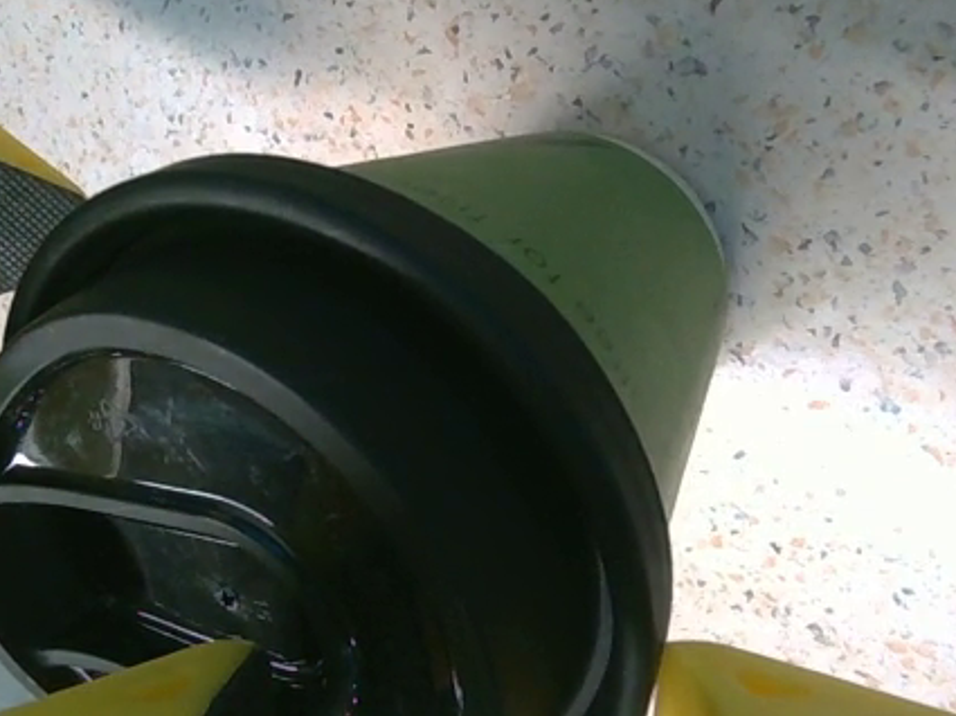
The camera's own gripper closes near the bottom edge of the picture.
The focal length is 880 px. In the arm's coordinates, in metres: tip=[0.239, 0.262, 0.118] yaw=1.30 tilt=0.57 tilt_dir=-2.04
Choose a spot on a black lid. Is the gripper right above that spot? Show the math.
Black lid: pixel (286, 527)
Where the gripper would land: (459, 683)
Gap right in the image ≈ -0.011 m
Gap up in the image ≈ 0.022 m
Image right, in the arm's axes = (cos(yaw), sin(yaw)) = (cos(1.30), sin(1.30)) = (0.267, 0.964)
Image up, in the arm's axes = (-sin(yaw), cos(yaw)) = (-0.964, 0.267)
Move = gap right × image right + gap up × image up = -0.011 × (0.267, 0.964) + 0.022 × (-0.964, 0.267) = (-0.024, -0.005) m
New position = tip + move = (0.239, 0.262) + (-0.024, -0.005) = (0.215, 0.257) m
Length of the move = √((-0.024)² + (-0.005)²) = 0.025 m
Lined up (within 0.02 m)? 0.025 ≥ 0.02, so no
